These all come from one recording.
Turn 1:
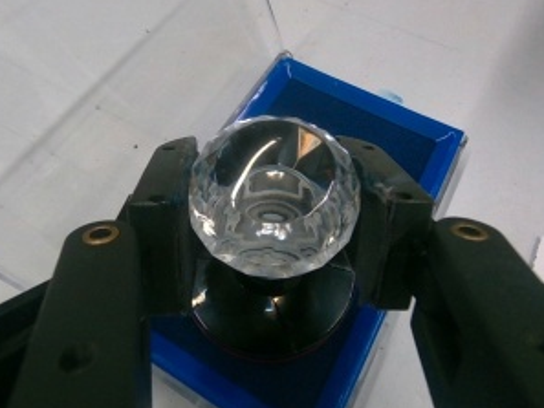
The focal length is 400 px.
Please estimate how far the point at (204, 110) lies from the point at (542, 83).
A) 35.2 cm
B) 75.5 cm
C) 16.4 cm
C
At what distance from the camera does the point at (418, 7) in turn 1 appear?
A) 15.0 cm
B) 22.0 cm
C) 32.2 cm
B
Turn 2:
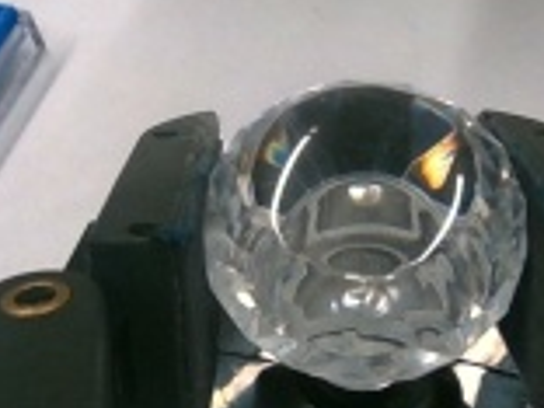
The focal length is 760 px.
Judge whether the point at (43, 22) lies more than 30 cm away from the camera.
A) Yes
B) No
B
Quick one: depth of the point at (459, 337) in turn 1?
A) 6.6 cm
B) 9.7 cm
A
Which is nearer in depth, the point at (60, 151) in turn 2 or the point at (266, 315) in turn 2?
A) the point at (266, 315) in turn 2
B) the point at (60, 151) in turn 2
A
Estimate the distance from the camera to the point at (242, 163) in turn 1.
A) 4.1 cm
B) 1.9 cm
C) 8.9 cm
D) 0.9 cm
C
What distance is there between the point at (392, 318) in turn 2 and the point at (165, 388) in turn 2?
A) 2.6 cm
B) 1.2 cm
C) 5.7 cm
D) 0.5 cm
A
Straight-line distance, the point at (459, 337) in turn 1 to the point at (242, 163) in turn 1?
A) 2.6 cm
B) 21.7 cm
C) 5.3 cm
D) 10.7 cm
C
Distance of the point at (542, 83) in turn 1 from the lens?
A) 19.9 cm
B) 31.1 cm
A
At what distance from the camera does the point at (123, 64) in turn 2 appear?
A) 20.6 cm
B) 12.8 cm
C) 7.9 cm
A
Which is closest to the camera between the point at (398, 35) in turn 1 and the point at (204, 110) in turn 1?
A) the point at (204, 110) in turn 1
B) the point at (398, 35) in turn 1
A
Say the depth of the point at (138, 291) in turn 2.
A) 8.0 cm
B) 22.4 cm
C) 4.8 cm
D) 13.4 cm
A
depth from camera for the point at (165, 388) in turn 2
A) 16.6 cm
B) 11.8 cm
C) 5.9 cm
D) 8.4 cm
D
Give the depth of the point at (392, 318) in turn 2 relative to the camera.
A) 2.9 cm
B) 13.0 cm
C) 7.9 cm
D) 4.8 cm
C
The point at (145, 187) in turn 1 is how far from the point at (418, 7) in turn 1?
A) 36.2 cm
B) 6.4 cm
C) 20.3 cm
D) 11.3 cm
C
